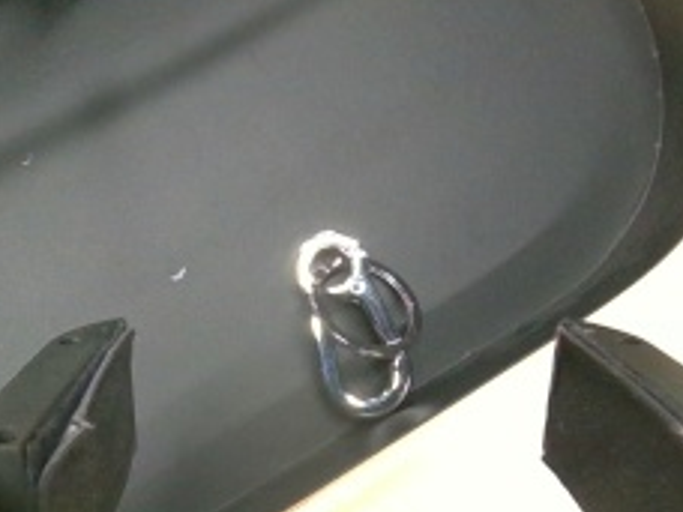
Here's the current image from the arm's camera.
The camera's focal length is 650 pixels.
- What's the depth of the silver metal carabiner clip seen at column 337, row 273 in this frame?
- 6.8 inches
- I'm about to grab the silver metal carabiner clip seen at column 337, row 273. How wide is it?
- 1.1 inches
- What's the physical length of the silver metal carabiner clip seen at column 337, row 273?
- 1.9 inches
